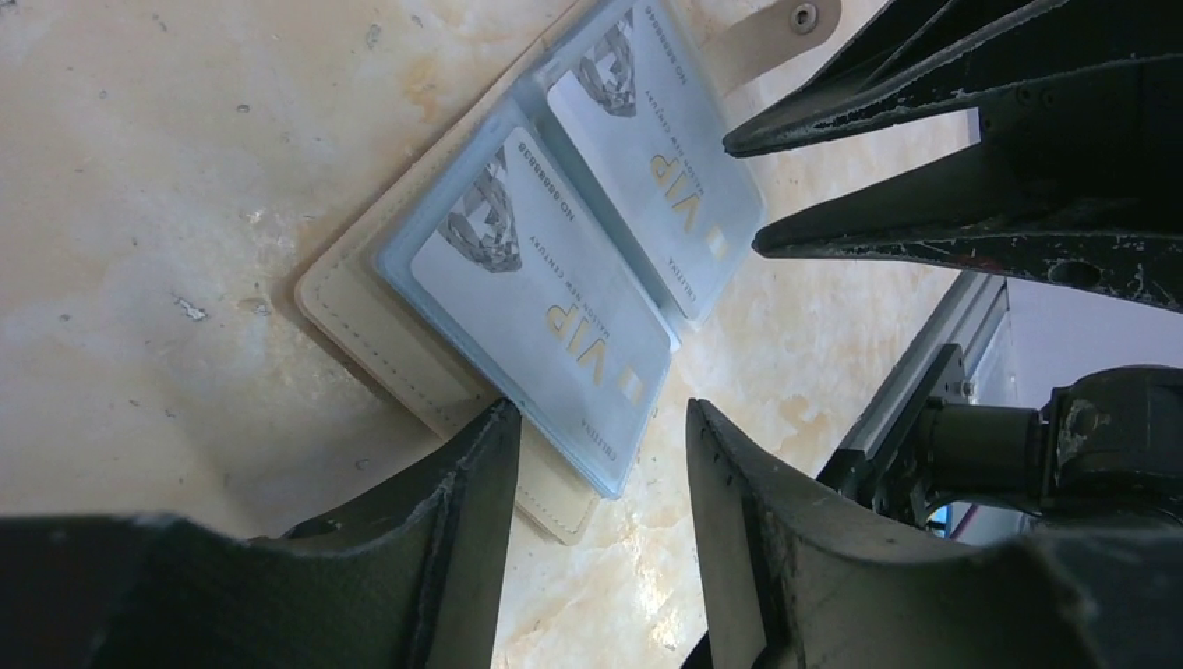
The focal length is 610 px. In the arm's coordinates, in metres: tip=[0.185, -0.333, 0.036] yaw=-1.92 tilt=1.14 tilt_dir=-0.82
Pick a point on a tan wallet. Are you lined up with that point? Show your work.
Tan wallet: pixel (350, 305)
Where the gripper would land if lowered straight down: (564, 410)
Gap right in the picture ~ -0.052 m
Gap up in the picture ~ 0.024 m
Picture right, in the arm's axes = (cos(yaw), sin(yaw)) = (cos(-1.92), sin(-1.92)) = (-0.342, -0.940)
Picture up, in the arm's axes = (-sin(yaw), cos(yaw)) = (0.940, -0.342)
Move = gap right * picture right + gap up * picture up = -0.052 * (-0.342, -0.940) + 0.024 * (0.940, -0.342) = (0.040, 0.041) m
Goal = tip + move = (0.185, -0.333) + (0.040, 0.041) = (0.225, -0.292) m
Distance to move = sqrt(0.040**2 + 0.041**2) = 0.057 m
Lined up (within 0.02 m)? 0.057 >= 0.02, so no
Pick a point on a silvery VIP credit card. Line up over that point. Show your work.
Silvery VIP credit card: pixel (629, 101)
Where the gripper would land if lowered straight down: (564, 410)
Gap right in the picture ~ 0.016 m
Gap up in the picture ~ 0.087 m
Picture right, in the arm's axes = (cos(yaw), sin(yaw)) = (cos(-1.92), sin(-1.92)) = (-0.342, -0.940)
Picture up, in the arm's axes = (-sin(yaw), cos(yaw)) = (0.940, -0.342)
Move = gap right * picture right + gap up * picture up = 0.016 * (-0.342, -0.940) + 0.087 * (0.940, -0.342) = (0.076, -0.045) m
Goal = tip + move = (0.185, -0.333) + (0.076, -0.045) = (0.261, -0.378) m
Distance to move = sqrt(0.076**2 + (-0.045)**2) = 0.088 m
Lined up before the move (within 0.02 m)? 0.088 >= 0.02, so no
